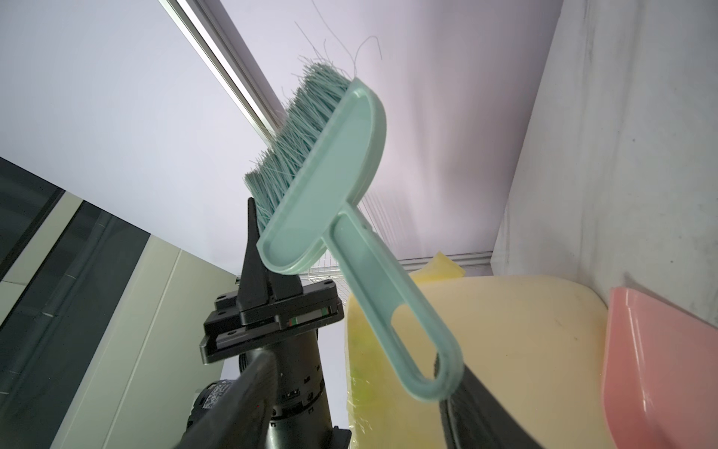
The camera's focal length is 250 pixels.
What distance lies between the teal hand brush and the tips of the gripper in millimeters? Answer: 101mm
